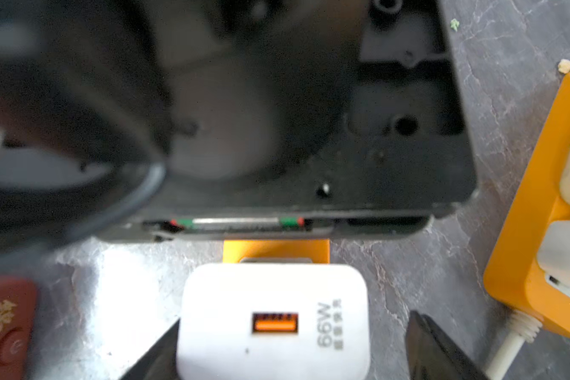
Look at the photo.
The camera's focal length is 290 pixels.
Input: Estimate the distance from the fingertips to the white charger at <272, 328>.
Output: Roughly 2.2 centimeters.
